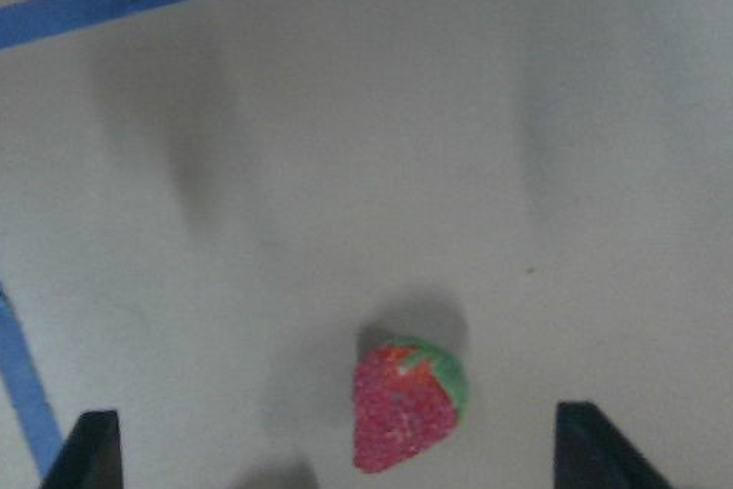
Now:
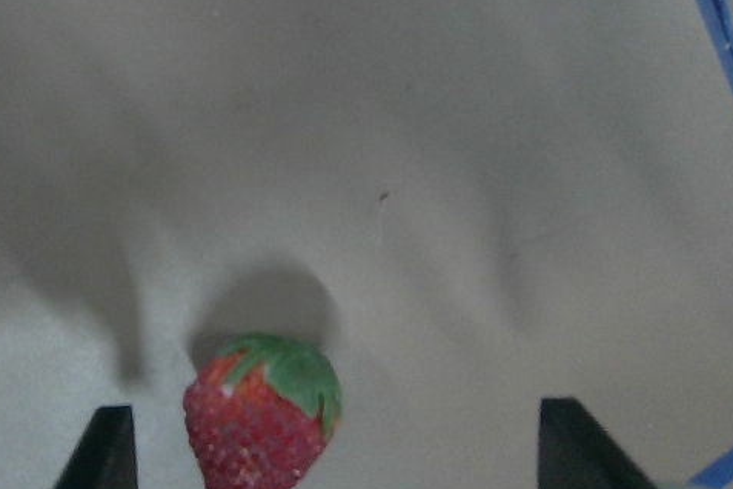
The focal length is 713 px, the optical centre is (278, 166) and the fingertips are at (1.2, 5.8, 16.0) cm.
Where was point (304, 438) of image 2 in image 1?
[444, 420]
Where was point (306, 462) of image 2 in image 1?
[437, 437]
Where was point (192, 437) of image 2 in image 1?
[359, 396]
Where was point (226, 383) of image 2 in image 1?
[401, 365]
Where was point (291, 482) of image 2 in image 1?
[423, 448]
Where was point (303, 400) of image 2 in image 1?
[453, 394]
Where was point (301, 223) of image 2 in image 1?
[468, 271]
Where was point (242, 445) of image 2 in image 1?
[403, 410]
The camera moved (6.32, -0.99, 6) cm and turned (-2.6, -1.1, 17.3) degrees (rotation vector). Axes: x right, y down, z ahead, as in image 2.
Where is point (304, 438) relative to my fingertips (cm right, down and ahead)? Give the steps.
Same point in image 1: (444, 420)
Lens distortion: small
With the camera's turn undone = (444, 420) rotated by (2.6, 1.1, -17.3) degrees = (519, 324)
Parallax in x = 519 - 304 = 215 px
Pixels from centre = 519 - 278 = 241 px
Depth = (focal length * move right - pixels from centre * move ahead) / parallax = (713 * 6.32 - 241 * 6) / 215 = (4506.16 - 1446) / 215 = 3060.16 / 215 = 14.2 cm
Right of the camera = (x - centre x) * depth / focal length = (304 - 278) * 14.2 / 713 = 0.5 cm
Down from the camera = (y - centre y) * depth / focal length = (438 - 166) * 14.2 / 713 = 5.4 cm
Offset = (right, down, depth) - fingertips = (0.5, 5.4, 14.2) - (1.2, 5.8, 16.0) = (-0.7, -0.4, -1.8) cm
Would closing now pinch that exact spot? yes
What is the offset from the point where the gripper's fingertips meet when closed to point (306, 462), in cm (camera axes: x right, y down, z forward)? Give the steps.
Same point in image 1: (437, 437)
Lens distortion: small
With the camera's turn undone = (437, 437) rotated by (2.6, 1.1, -17.3) degrees = (517, 342)
Parallax in x = 517 - 306 = 211 px
Pixels from centre = 517 - 278 = 239 px
Depth = (focal length * move right - pixels from centre * move ahead) / parallax = (713 * 6.32 - 239 * 6) / 211 = (4506.16 - 1434) / 211 = 3072.16 / 211 = 14.6 cm
Right of the camera = (x - centre x) * depth / focal length = (306 - 278) * 14.6 / 713 = 0.6 cm
Down from the camera = (y - centre y) * depth / focal length = (462 - 166) * 14.6 / 713 = 6.1 cm
Offset = (right, down, depth) - fingertips = (0.6, 6.1, 14.6) - (1.2, 5.8, 16.0) = (-0.6, 0.3, -1.4) cm
Would closing now pinch that exact spot? yes
